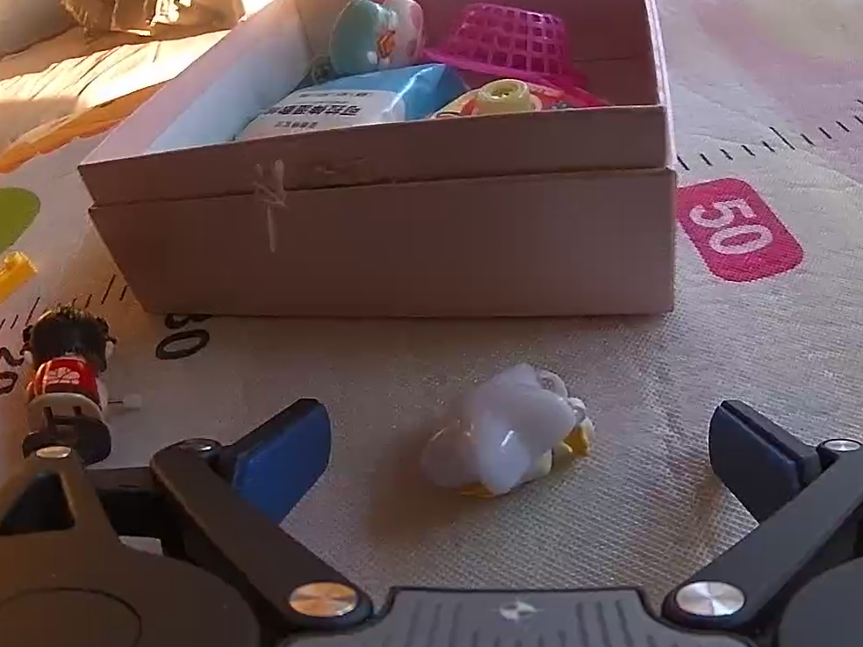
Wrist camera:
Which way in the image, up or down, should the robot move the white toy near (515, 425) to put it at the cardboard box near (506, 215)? up
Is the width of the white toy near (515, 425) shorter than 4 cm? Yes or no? yes
